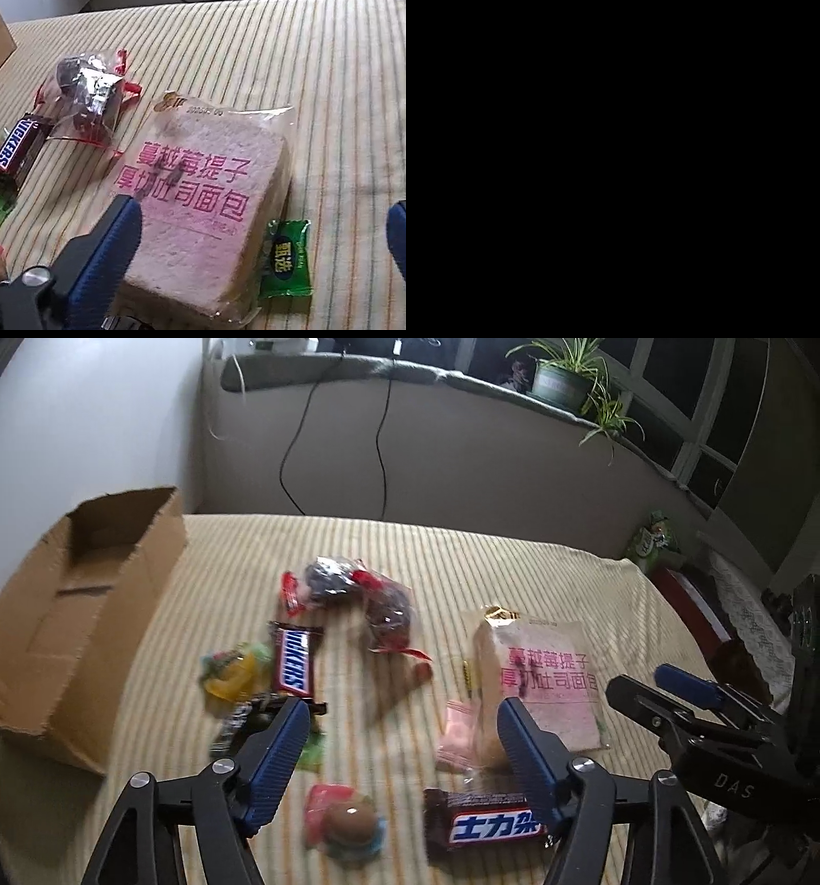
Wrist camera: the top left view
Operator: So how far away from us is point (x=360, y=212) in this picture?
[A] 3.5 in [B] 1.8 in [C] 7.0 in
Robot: [C]
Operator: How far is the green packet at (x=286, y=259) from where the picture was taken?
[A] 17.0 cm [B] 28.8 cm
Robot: [A]
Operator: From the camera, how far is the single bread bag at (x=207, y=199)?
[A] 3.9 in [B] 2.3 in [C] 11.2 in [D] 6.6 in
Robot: [D]
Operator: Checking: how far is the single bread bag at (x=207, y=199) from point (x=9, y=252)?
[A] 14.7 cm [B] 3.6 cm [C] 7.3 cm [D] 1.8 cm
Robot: [A]
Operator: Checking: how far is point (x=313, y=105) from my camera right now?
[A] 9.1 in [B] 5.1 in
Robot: [A]
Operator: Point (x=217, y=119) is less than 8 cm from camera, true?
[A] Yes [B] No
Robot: [B]
